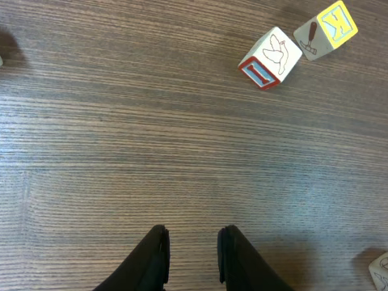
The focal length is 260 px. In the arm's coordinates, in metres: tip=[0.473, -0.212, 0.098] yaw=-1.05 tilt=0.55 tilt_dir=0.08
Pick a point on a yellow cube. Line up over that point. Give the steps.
Yellow cube: at (326, 28)
Going straight down, the gripper lands at: (161, 196)
Error right in the image ≈ 0.121 m
Error up in the image ≈ 0.129 m
Image right, in the arm's axes = (cos(yaw), sin(yaw)) = (cos(-1.05), sin(-1.05)) = (0.498, -0.867)
Image up, in the arm's axes = (-sin(yaw), cos(yaw)) = (0.867, 0.498)
Move = error right × image right + error up × image up = 0.121 × (0.498, -0.867) + 0.129 × (0.867, 0.498) = (0.172, -0.041) m
Goal = tip + move = (0.473, -0.212) + (0.172, -0.041) = (0.645, -0.253) m
Length of the move = √(0.172² + (-0.041)²) = 0.177 m
Lined up to begin with (within 0.02 m)? 0.177 ≥ 0.02, so no
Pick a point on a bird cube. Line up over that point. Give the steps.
Bird cube: at (275, 56)
Going straight down, the gripper lands at: (161, 196)
Error right in the image ≈ 0.077 m
Error up in the image ≈ 0.102 m
Image right, in the arm's axes = (cos(yaw), sin(yaw)) = (cos(-1.05), sin(-1.05)) = (0.498, -0.867)
Image up, in the arm's axes = (-sin(yaw), cos(yaw)) = (0.867, 0.498)
Move = error right × image right + error up × image up = 0.077 × (0.498, -0.867) + 0.102 × (0.867, 0.498) = (0.127, -0.016) m
Goal = tip + move = (0.473, -0.212) + (0.127, -0.016) = (0.600, -0.228) m
Length of the move = √(0.127² + (-0.016)²) = 0.128 m
Lined up to begin with (within 0.02 m)? 0.128 ≥ 0.02, so no
